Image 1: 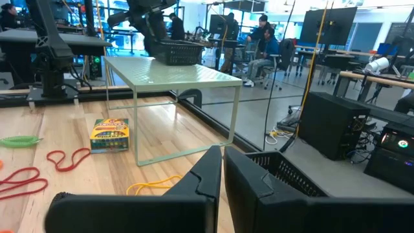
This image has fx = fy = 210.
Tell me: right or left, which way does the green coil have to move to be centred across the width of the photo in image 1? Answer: right
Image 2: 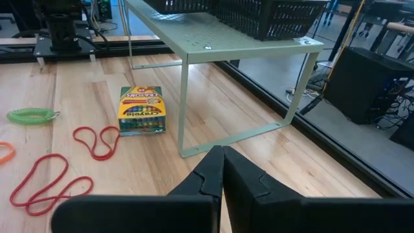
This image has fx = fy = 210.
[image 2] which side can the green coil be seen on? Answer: left
